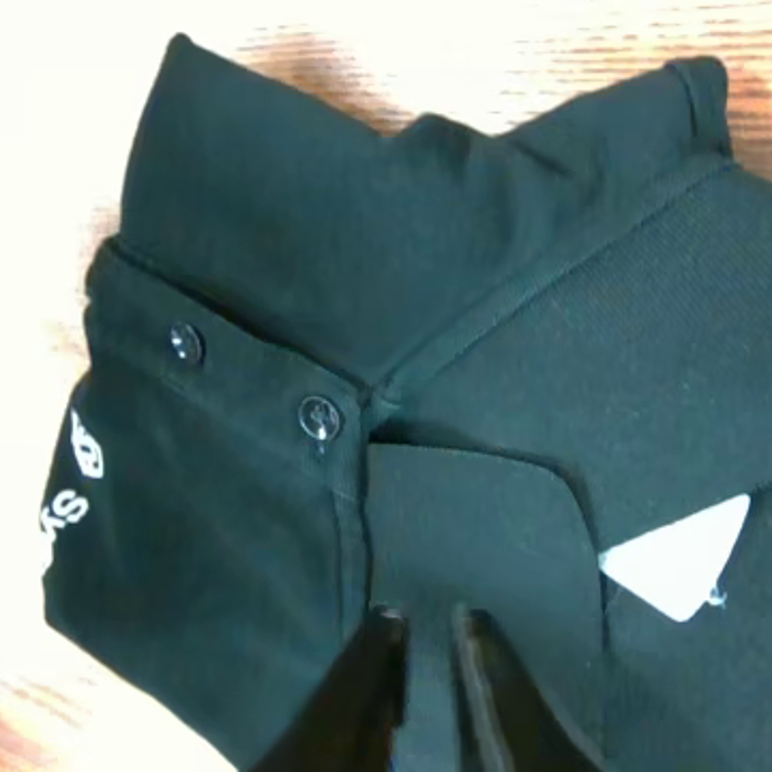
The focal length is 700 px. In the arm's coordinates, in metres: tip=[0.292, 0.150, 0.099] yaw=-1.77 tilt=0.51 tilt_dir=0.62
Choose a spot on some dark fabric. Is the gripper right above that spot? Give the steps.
Dark fabric: at (610, 339)
Spot straight below the gripper: (554, 502)
Gap right in the image ≈ 0.012 m
Gap up in the image ≈ 0.040 m
Image right, in the arm's axes = (cos(yaw), sin(yaw)) = (cos(-1.77), sin(-1.77)) = (-0.198, -0.980)
Image up, in the arm's axes = (-sin(yaw), cos(yaw)) = (0.980, -0.198)
Move = gap right × image right + gap up × image up = 0.012 × (-0.198, -0.980) + 0.040 × (0.980, -0.198) = (0.037, -0.020) m
Goal = tip + move = (0.292, 0.150) + (0.037, -0.020) = (0.329, 0.130) m
Length of the move = √(0.037² + (-0.020)²) = 0.042 m
Lined up (within 0.02 m)? 0.042 ≥ 0.02, so no
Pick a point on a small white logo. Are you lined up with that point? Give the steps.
Small white logo: at (84, 442)
Spot straight below the gripper: (554, 502)
Gap right in the image ≈ -0.155 m
Gap up in the image ≈ 0.004 m
Image right, in the arm's axes = (cos(yaw), sin(yaw)) = (cos(-1.77), sin(-1.77)) = (-0.198, -0.980)
Image up, in the arm's axes = (-sin(yaw), cos(yaw)) = (0.980, -0.198)
Move = gap right × image right + gap up × image up = -0.155 × (-0.198, -0.980) + 0.004 × (0.980, -0.198) = (0.035, 0.151) m
Goal = tip + move = (0.292, 0.150) + (0.035, 0.151) = (0.327, 0.301) m
Length of the move = √(0.035² + 0.151²) = 0.155 m
Lined up (within 0.02 m)? 0.155 ≥ 0.02, so no
